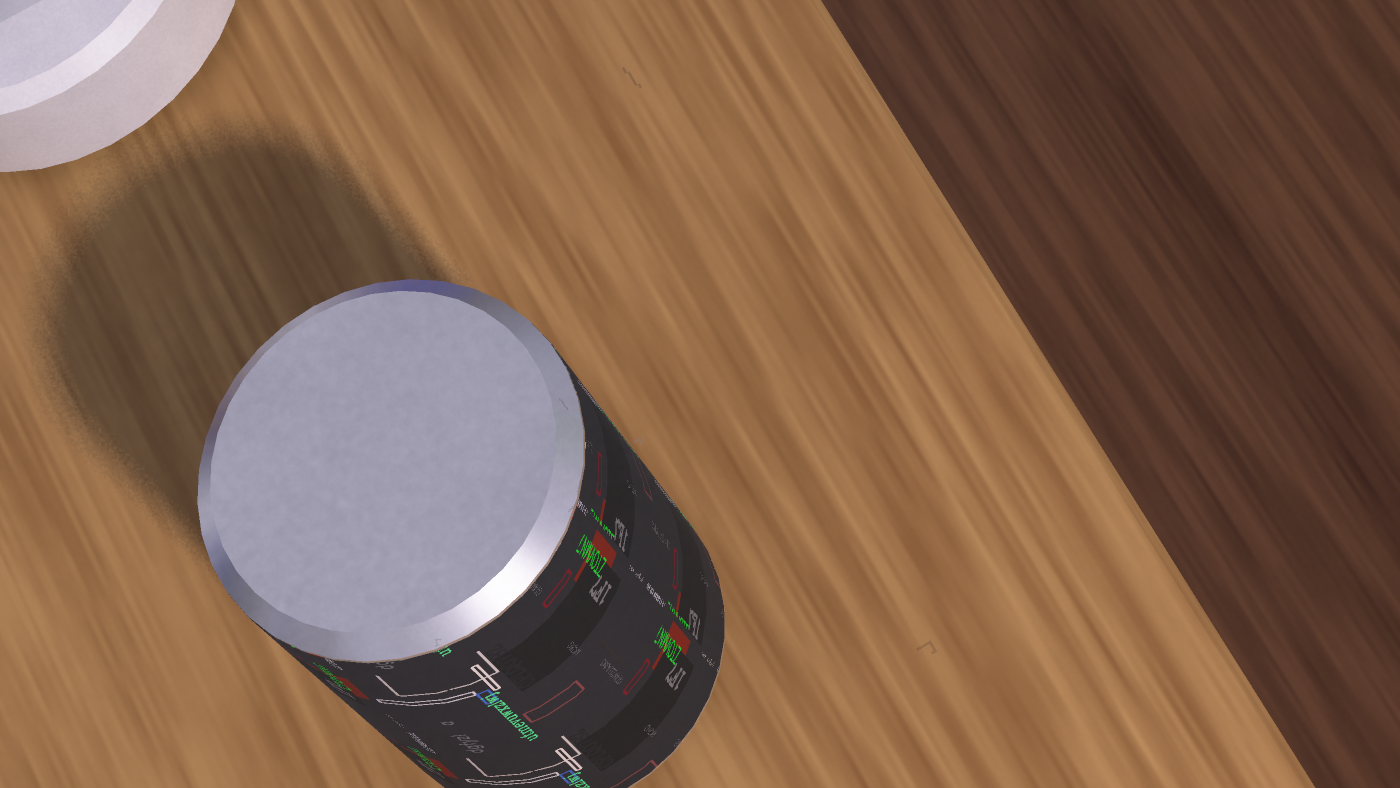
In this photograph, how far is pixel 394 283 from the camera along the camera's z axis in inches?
28.93

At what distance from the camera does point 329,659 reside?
2.338ft

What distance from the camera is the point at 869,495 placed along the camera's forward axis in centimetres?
81.2

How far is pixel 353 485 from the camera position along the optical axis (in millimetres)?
718

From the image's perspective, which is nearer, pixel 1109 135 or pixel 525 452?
pixel 525 452

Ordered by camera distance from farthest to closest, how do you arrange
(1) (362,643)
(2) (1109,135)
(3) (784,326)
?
(2) (1109,135)
(3) (784,326)
(1) (362,643)

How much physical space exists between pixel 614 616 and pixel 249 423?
0.077 m

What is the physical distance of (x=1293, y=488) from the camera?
4.774 feet

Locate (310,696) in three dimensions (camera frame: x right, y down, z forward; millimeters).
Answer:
(-81, 63, 828)

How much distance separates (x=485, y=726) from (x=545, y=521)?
5.7cm

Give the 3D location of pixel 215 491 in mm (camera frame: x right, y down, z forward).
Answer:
(-88, 18, 725)

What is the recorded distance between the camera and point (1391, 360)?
1.463 m

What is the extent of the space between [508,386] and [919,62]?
860 mm

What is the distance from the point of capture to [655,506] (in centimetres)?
76.2

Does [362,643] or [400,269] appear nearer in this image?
[362,643]

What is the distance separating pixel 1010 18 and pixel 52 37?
745mm

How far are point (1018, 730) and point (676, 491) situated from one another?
0.296 feet

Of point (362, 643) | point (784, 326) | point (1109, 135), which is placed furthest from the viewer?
point (1109, 135)

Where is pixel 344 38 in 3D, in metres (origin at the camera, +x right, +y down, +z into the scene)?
(-0.079, -0.079, 0.885)

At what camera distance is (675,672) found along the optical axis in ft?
2.555

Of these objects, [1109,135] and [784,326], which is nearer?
[784,326]

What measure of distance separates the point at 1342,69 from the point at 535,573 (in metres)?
0.864

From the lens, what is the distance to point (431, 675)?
28.25 inches
